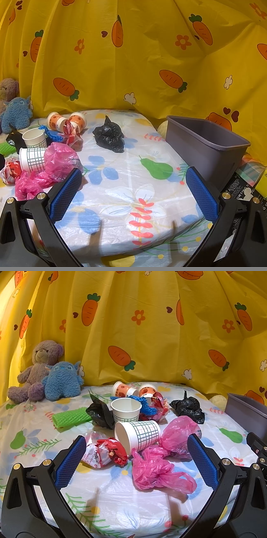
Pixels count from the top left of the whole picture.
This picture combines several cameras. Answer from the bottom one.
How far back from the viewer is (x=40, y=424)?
0.303 meters

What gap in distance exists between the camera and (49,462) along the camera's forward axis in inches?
2.56

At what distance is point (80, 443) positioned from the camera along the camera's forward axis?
98mm

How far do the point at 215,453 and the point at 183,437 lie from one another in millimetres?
127

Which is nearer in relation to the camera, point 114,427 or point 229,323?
point 114,427

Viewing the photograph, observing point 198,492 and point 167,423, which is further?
point 167,423

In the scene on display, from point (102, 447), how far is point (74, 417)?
155 mm

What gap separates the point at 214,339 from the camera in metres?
0.524

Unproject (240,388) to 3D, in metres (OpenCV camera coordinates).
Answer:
(0.652, -0.093, 0.556)

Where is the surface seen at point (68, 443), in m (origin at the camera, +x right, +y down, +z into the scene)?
(-0.150, 0.090, 0.253)

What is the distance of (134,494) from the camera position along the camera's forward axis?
15.5 centimetres

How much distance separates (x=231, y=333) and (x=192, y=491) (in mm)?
785

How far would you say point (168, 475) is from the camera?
153 mm

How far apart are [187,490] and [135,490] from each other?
79 millimetres

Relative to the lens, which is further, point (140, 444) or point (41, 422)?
point (41, 422)

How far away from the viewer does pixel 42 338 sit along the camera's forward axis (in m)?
0.504

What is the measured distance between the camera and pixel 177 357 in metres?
0.513
